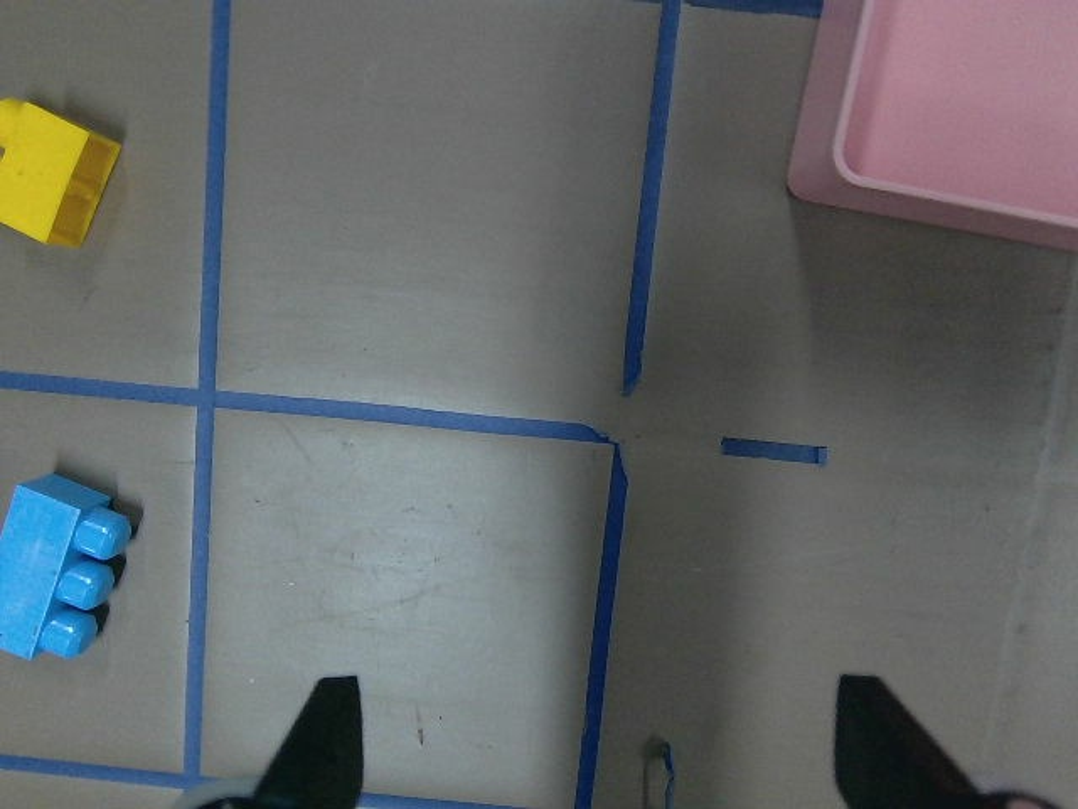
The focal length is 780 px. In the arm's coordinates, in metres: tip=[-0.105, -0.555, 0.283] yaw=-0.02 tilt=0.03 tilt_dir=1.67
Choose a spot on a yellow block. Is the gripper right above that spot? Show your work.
Yellow block: at (53, 171)
Where the gripper would land: (571, 465)
Offset right in the image ≈ -0.266 m
Offset up in the image ≈ 0.167 m
Image right, in the arm's axes = (cos(yaw), sin(yaw)) = (cos(-0.02), sin(-0.02)) = (1.000, -0.020)
Image up, in the arm's axes = (-sin(yaw), cos(yaw)) = (0.020, 1.000)
Move = offset right × image right + offset up × image up = -0.266 × (1.000, -0.020) + 0.167 × (0.020, 1.000) = (-0.263, 0.172) m
Goal = tip + move = (-0.105, -0.555) + (-0.263, 0.172) = (-0.368, -0.383) m
Distance to move = √((-0.263)² + 0.172²) = 0.314 m
Lined up (within 0.02 m)? 0.314 ≥ 0.02, so no
